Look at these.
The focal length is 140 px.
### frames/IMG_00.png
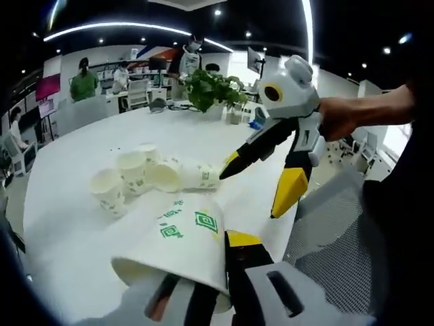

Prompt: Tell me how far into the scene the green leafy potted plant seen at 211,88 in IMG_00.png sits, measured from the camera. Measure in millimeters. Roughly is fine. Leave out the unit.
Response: 693

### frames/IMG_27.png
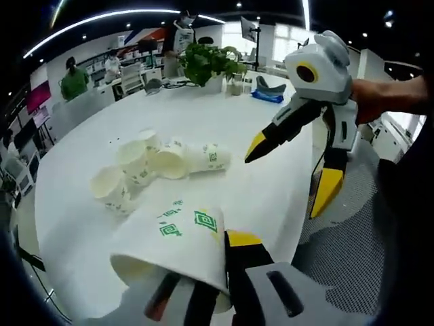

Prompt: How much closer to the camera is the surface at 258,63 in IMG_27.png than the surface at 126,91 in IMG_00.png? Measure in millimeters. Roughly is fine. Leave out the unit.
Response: 487

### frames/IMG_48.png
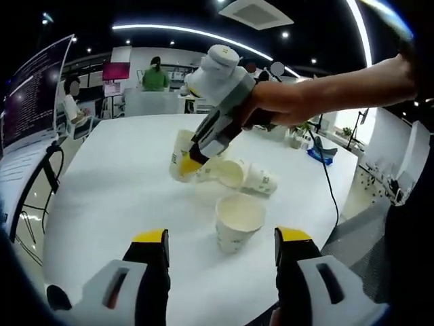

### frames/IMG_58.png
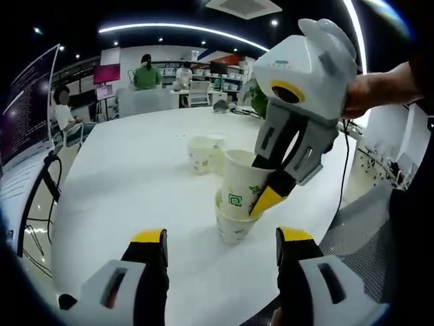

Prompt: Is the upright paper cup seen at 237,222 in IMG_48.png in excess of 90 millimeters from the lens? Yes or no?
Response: yes

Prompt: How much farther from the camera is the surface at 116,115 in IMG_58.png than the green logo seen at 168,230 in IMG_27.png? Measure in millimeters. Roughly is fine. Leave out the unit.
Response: 3156

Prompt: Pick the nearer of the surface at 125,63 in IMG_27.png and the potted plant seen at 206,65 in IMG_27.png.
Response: potted plant seen at 206,65 in IMG_27.png

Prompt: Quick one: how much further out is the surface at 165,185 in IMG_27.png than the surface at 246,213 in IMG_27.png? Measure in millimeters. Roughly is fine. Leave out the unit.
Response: 39

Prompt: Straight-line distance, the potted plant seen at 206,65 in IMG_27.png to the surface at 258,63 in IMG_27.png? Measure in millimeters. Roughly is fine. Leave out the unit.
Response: 1747

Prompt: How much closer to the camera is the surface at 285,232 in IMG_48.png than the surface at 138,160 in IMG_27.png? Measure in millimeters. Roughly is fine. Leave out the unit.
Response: 142

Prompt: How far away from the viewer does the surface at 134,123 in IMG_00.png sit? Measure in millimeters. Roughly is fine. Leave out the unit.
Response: 687

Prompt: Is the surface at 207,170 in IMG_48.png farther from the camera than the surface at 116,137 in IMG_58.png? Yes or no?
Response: no

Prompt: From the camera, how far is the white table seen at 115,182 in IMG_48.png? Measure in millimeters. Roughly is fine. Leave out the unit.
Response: 309

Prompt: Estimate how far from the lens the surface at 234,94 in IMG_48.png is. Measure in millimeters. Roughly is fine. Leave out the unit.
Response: 161

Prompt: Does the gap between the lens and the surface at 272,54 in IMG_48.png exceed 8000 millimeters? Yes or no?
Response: no

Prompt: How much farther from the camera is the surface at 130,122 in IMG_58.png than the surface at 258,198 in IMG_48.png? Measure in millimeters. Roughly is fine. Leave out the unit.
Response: 399

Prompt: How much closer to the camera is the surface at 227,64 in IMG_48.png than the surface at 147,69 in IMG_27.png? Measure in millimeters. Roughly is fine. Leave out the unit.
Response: 2675

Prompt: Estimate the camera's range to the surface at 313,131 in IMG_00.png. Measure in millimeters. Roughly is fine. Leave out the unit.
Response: 134

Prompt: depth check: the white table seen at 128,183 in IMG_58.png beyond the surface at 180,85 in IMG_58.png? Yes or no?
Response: no

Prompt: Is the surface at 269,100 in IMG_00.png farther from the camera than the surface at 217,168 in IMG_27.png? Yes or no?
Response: no

